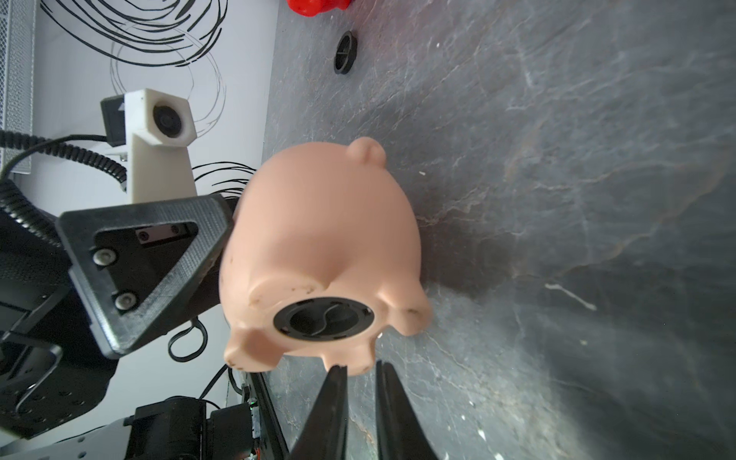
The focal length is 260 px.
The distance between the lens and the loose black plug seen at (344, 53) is 248 millimeters.
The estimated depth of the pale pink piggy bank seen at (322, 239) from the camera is 87 millimeters.
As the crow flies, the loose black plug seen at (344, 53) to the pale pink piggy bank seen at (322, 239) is 228 millimeters.
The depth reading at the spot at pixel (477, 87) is 129 millimeters.
